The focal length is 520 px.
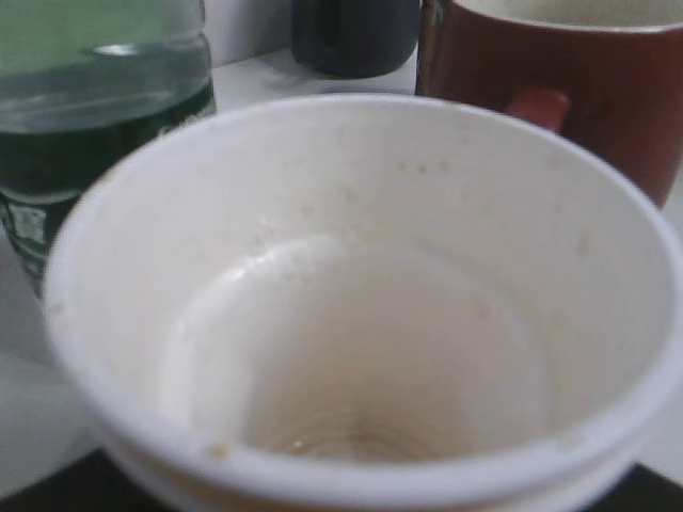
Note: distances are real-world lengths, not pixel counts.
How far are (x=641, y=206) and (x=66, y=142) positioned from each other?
0.104 metres

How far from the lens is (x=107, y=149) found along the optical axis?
0.110m

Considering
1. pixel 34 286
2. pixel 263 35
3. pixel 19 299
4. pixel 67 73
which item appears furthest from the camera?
pixel 263 35

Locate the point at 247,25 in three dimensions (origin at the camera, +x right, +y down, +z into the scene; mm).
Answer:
(-70, -157, 389)

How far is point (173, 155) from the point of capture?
0.083 metres

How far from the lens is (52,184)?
0.112m

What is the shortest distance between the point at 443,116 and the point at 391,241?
26 millimetres

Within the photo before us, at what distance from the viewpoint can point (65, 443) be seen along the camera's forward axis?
13.4 centimetres

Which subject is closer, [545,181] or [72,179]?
[545,181]

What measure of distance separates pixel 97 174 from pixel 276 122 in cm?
4.6

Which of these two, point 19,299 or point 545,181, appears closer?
point 545,181

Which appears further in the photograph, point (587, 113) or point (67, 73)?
point (587, 113)

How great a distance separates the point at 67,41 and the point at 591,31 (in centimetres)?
12.4

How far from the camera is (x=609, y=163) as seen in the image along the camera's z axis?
155mm

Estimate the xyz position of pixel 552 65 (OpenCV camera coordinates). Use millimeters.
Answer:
(57, -47, 144)

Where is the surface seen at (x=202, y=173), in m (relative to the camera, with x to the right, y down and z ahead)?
(-0.023, -0.011, 0.087)

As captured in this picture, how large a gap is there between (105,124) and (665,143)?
0.504ft

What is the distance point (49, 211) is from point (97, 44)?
1.48 inches

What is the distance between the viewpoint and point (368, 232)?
0.103 m

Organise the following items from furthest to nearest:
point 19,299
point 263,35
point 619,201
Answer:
point 263,35 → point 19,299 → point 619,201

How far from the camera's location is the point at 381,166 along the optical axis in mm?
97

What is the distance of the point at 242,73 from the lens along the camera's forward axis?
374 millimetres

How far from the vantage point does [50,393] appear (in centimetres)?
14.7
